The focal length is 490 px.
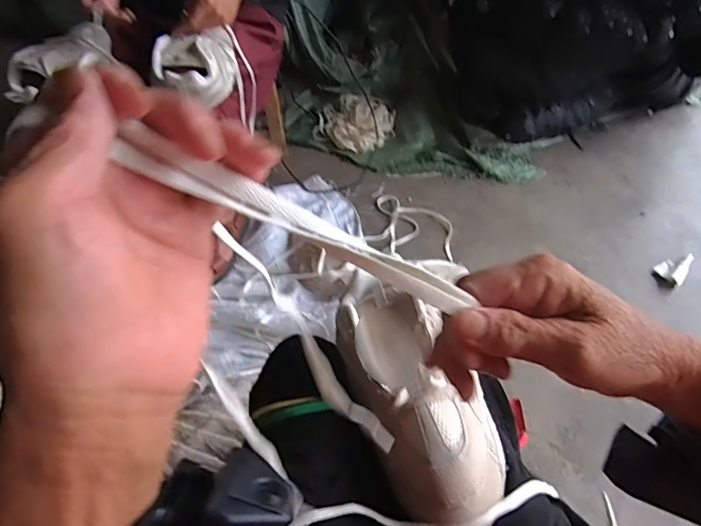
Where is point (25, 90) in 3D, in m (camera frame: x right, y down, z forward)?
(-0.671, -0.358, 1.023)

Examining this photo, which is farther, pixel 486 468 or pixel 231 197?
pixel 486 468

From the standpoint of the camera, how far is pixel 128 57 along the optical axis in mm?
1155

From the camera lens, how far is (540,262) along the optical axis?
24.6cm

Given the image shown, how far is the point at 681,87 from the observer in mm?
1601

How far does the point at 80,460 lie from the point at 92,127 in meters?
0.093

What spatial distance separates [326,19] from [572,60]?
111.6cm

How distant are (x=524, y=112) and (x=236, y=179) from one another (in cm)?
159.0

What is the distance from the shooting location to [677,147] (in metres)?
1.704

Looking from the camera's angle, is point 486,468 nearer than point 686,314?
Yes

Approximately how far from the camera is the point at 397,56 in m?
2.057

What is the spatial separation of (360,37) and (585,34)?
112.2 centimetres

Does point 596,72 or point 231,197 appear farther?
point 596,72

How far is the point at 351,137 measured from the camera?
1694mm

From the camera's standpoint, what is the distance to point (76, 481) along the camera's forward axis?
13.6 cm

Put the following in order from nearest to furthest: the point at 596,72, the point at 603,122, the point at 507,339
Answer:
the point at 507,339, the point at 596,72, the point at 603,122

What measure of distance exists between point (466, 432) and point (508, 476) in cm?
6.1

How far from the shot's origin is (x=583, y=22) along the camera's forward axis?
1.269 meters

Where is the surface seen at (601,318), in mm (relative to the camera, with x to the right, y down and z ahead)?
(118, 26, 232)

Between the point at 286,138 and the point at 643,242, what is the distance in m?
1.142

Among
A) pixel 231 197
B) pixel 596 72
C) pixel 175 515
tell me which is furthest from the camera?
pixel 596 72

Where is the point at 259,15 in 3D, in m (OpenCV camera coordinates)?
(-0.225, -0.609, 1.208)

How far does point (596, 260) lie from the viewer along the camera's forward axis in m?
1.307
